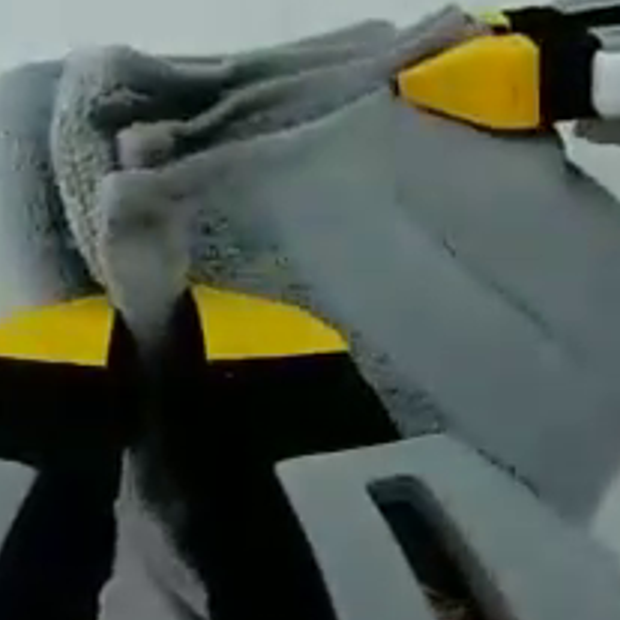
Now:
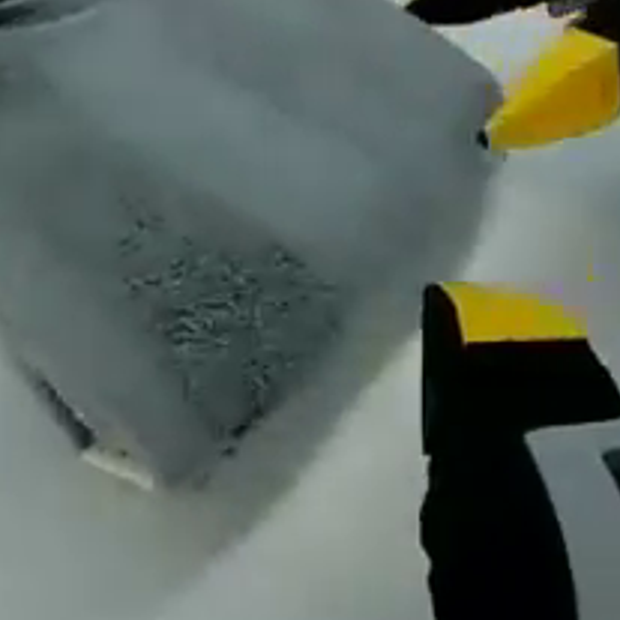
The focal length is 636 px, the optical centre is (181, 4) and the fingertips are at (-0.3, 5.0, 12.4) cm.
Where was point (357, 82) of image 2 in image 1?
[555, 257]
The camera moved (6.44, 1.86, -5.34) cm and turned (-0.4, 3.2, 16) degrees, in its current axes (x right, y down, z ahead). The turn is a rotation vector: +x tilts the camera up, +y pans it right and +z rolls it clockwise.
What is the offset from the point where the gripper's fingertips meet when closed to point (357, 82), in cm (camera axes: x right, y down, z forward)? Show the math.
In image 1: (555, 257)
Lens distortion: too large to triangulate
Depth ~ 20.2 cm
Right of the camera ~ 5.8 cm
Down from the camera ~ 2.6 cm
From the fingertips = (right, down, depth) - fingertips = (5.8, 2.6, 20.2) - (-0.3, 5.0, 12.4) = (6.1, -2.4, 7.8) cm
Between the fingers? no
